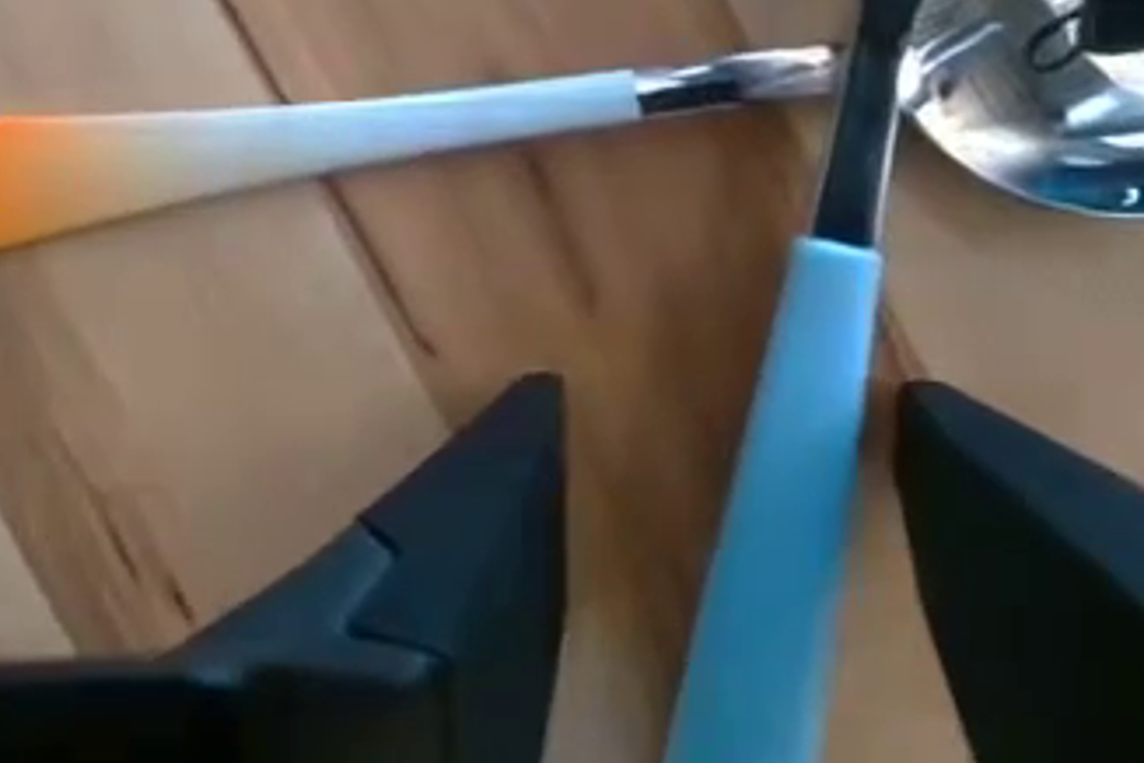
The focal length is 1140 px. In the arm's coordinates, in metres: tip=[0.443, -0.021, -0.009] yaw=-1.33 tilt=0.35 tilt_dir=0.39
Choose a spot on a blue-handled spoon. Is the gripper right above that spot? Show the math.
Blue-handled spoon: at (816, 383)
Spot straight below the gripper: (762, 423)
Error right in the picture ≈ 0.004 m
Error up in the picture ≈ 0.006 m
Picture right, in the arm's axes = (cos(yaw), sin(yaw)) = (cos(-1.33), sin(-1.33)) = (0.238, -0.971)
Picture up, in the arm's axes = (-sin(yaw), cos(yaw)) = (0.971, 0.238)
Move = error right * picture right + error up * picture up = 0.004 * (0.238, -0.971) + 0.006 * (0.971, 0.238) = (0.007, -0.002) m
Goal = tip + move = (0.443, -0.021) + (0.007, -0.002) = (0.450, -0.023) m
Distance to move = sqrt(0.007^2 + (-0.002)^2) = 0.007 m
Lined up (within 0.02 m)? 0.007 < 0.02, so yes
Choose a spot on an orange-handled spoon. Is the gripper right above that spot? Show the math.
Orange-handled spoon: at (180, 173)
Spot straight below the gripper: (762, 423)
Error right in the picture ≈ -0.053 m
Error up in the picture ≈ 0.024 m
Picture right, in the arm's axes = (cos(yaw), sin(yaw)) = (cos(-1.33), sin(-1.33)) = (0.238, -0.971)
Picture up, in the arm's axes = (-sin(yaw), cos(yaw)) = (0.971, 0.238)
Move = error right * picture right + error up * picture up = -0.053 * (0.238, -0.971) + 0.024 * (0.971, 0.238) = (0.011, 0.057) m
Goal = tip + move = (0.443, -0.021) + (0.011, 0.057) = (0.454, 0.036) m
Distance to move = sqrt(0.011^2 + 0.057^2) = 0.058 m
Lined up (within 0.02 m)? 0.058 >= 0.02, so no
